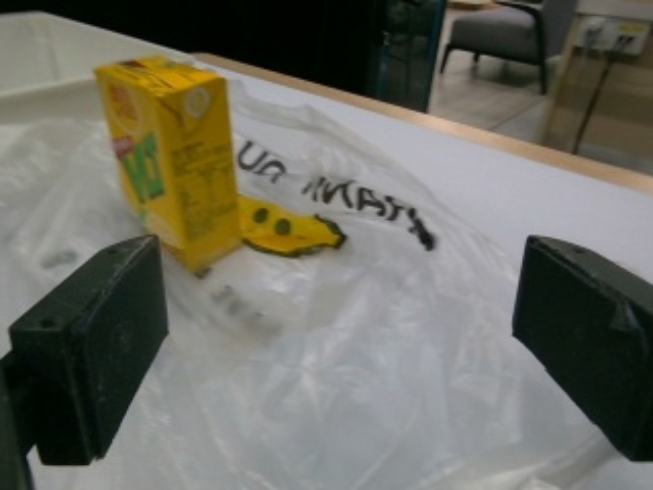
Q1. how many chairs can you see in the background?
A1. just one

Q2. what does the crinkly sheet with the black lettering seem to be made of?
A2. it looks like thin, see-through plastic.

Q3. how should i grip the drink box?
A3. gently by its sides, without squeezing hard

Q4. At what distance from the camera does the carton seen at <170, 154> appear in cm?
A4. Approx. 21.8 cm.

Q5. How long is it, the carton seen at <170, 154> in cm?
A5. Approx. 11.7 cm.

